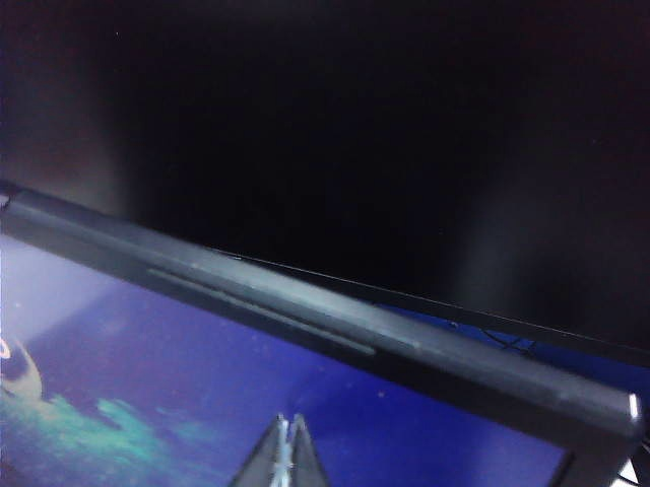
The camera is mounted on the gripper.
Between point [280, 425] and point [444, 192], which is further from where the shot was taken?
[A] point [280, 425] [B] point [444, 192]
B
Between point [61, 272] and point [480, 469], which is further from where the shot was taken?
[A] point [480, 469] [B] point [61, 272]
B
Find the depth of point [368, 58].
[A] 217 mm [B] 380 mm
A
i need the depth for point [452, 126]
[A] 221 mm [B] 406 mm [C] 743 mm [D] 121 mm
A
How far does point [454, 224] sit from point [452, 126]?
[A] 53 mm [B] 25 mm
A
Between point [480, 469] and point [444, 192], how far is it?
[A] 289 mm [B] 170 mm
B
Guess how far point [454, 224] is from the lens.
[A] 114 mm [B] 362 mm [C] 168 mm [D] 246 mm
D
